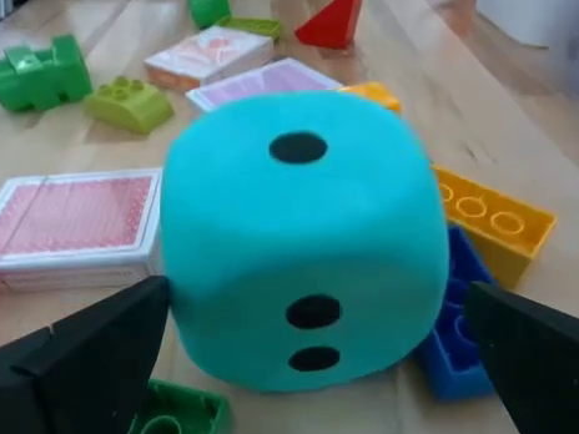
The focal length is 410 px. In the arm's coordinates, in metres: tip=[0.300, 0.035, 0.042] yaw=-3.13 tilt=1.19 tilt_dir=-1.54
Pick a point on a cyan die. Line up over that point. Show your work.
Cyan die: pixel (298, 237)
Going straight down, the gripper lands at: (320, 296)
Offset right in the picture ≈ -0.005 m
Offset up in the picture ≈ -0.001 m
Picture right, in the arm's axes = (cos(yaw), sin(yaw)) = (cos(-3.13), sin(-3.13)) = (-1.000, -0.012)
Picture up, in the arm's axes = (-sin(yaw), cos(yaw)) = (0.012, -1.000)
Move = offset right × picture right + offset up × picture up = -0.005 × (-1.000, -0.012) + (-0.001) × (0.012, -1.000) = (0.005, 0.001) m
Goal = tip + move = (0.300, 0.035) + (0.005, 0.001) = (0.305, 0.036) m
Length of the move = √(0.005² + 0.001²) = 0.005 m
Lined up to begin with (within 0.02 m)? 0.005 < 0.02, so yes
